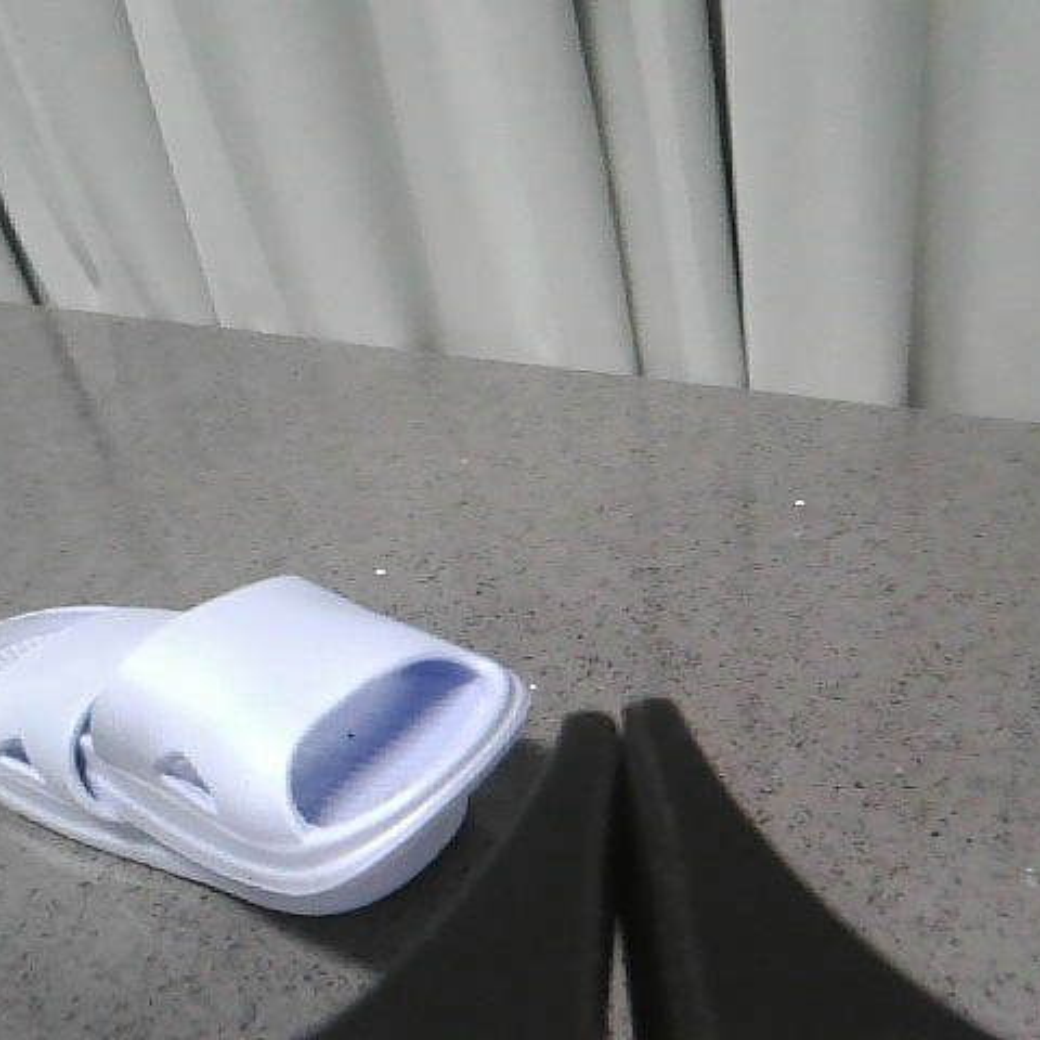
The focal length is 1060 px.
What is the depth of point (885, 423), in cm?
58.7
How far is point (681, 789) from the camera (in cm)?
9.2
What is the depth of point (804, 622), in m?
0.456
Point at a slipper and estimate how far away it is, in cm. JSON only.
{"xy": [276, 746], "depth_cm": 30.6}
